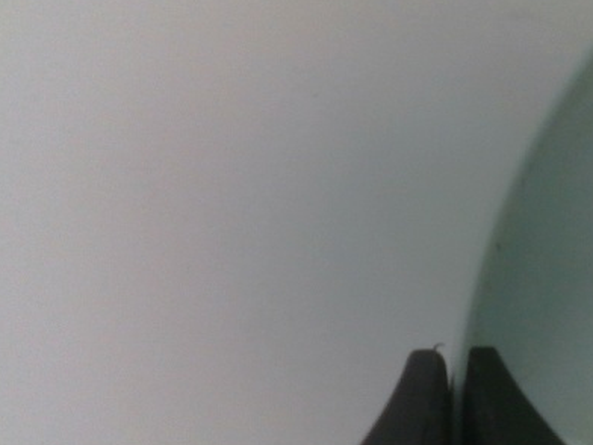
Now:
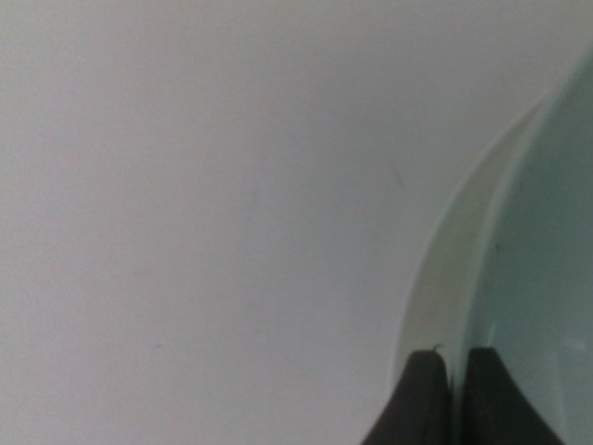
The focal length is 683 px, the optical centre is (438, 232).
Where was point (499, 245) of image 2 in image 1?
moved
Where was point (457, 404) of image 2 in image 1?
on the gripper
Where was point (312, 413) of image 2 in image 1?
out of view
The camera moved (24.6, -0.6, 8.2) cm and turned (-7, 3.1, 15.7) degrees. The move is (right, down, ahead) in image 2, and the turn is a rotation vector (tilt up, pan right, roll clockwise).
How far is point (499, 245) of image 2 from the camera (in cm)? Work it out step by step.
In image 1: it moved, so can't triangulate
Depth by eye ≈ 14.1 cm
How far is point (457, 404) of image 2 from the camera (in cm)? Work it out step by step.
In image 1: it moves with the camera, so can't triangulate
Depth by eye ≈ 11.4 cm
